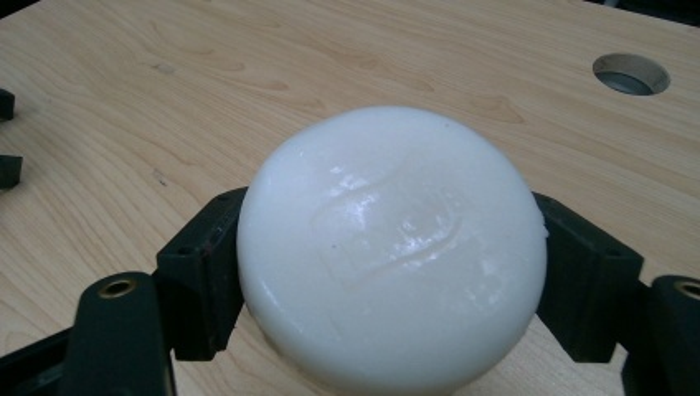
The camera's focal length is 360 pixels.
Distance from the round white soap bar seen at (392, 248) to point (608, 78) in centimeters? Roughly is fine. 31 centimeters.
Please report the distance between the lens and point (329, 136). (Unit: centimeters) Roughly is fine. 8 centimeters.
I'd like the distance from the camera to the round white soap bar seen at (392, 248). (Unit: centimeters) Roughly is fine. 7 centimeters.
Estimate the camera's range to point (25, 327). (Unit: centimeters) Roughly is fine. 19 centimeters.
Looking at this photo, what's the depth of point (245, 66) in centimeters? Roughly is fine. 30 centimeters.
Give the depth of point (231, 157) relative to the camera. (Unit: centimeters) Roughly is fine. 24 centimeters.
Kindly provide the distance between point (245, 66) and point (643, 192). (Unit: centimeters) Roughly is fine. 29 centimeters.
